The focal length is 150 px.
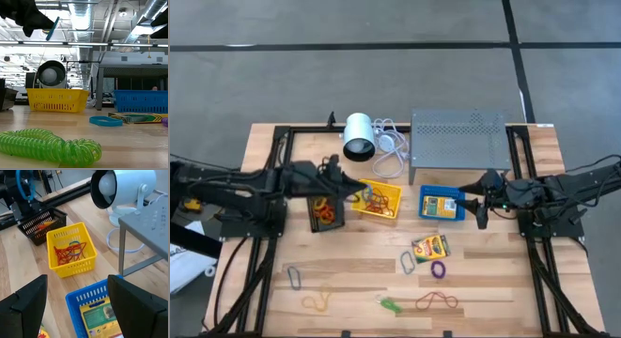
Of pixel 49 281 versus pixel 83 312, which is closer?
pixel 83 312

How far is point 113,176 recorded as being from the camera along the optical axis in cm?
40.9

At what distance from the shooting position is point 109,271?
383 millimetres

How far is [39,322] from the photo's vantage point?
81 millimetres

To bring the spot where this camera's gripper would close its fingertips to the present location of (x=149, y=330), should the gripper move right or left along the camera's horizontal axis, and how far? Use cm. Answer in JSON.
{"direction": "right", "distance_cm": 3.1}

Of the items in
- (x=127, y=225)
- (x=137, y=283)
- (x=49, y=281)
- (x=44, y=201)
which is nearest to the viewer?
(x=127, y=225)

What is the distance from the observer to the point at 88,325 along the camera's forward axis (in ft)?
0.90

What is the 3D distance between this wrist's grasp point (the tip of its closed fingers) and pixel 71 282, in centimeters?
27.3

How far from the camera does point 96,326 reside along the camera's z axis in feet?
0.89

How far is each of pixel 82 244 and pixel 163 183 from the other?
8.612 ft

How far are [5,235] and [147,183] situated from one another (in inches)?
20.78

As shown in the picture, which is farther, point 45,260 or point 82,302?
point 45,260

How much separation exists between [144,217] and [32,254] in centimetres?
34.8

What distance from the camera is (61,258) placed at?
42.8 cm

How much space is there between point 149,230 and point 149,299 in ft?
0.58

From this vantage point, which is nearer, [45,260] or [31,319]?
[31,319]

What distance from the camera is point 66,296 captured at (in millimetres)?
281

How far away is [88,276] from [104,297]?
0.265 feet

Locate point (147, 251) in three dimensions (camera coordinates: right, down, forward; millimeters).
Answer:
(158, -6, 410)

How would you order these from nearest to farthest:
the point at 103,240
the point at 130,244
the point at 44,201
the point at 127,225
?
the point at 127,225, the point at 130,244, the point at 103,240, the point at 44,201

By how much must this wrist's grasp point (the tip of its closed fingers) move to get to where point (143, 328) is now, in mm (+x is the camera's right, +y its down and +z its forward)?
(31, 14, -40)

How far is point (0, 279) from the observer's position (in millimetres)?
420

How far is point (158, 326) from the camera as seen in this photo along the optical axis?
61 millimetres

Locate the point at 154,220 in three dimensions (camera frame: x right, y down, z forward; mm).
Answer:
(104, -51, 243)

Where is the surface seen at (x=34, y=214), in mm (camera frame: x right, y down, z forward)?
(-214, -172, 629)

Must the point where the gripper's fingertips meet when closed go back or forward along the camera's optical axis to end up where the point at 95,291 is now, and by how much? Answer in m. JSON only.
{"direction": "forward", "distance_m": 0.188}

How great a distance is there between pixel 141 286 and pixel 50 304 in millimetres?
202
